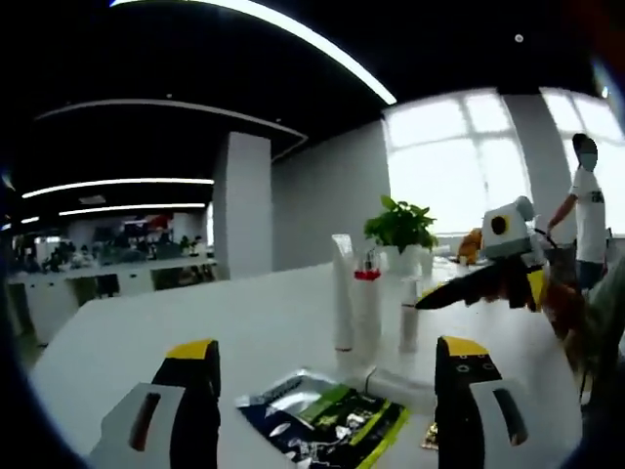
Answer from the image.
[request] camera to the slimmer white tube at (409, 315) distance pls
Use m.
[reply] 0.274 meters
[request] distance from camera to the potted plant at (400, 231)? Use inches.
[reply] 36.1 inches
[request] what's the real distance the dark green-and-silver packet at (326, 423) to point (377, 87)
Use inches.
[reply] 102.3 inches
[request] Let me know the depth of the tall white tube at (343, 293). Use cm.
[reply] 25.2 centimeters
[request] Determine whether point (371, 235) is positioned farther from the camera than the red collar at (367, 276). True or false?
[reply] True
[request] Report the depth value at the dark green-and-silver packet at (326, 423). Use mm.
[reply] 152 millimeters
